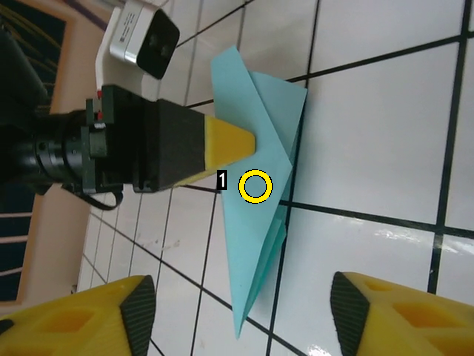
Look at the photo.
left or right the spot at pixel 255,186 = Right.
